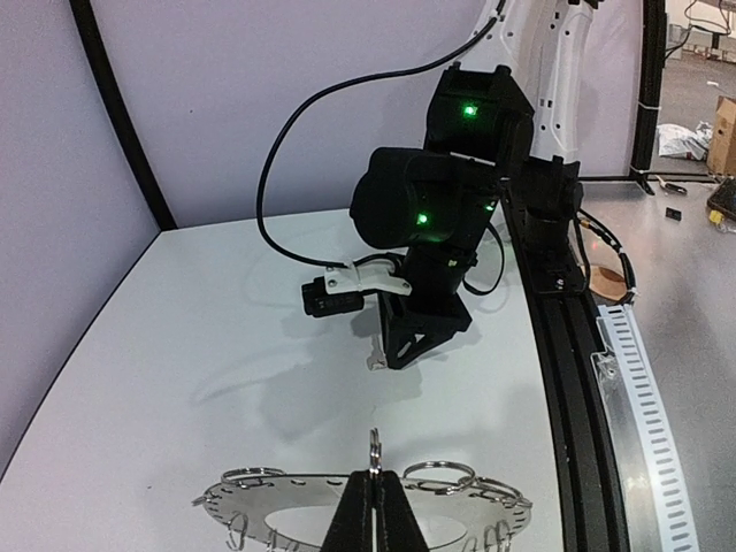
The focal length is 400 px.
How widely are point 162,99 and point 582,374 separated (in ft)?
2.70

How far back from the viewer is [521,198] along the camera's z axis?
17.94 inches

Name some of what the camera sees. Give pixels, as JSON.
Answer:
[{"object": "keyring", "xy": [250, 472]}]

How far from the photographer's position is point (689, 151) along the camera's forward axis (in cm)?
223.0

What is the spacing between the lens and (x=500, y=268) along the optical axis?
0.51 m

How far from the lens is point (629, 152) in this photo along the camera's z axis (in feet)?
1.97

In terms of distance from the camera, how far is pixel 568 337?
407mm

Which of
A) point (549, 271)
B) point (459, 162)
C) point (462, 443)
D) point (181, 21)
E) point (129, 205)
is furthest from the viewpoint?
point (129, 205)

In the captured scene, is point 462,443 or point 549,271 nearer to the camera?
point 462,443

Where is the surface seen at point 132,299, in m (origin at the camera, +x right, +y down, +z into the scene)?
(-0.405, 0.039, 0.627)

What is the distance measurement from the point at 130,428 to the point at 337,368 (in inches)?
10.82

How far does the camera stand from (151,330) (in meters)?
0.55

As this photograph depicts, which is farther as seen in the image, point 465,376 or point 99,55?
point 99,55

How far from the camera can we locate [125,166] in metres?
0.72

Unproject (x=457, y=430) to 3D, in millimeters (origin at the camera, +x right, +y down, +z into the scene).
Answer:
(93, 146, 350)

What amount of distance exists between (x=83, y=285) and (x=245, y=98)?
45.9cm

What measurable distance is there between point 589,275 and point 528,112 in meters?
0.26

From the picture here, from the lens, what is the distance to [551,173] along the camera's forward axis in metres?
0.40
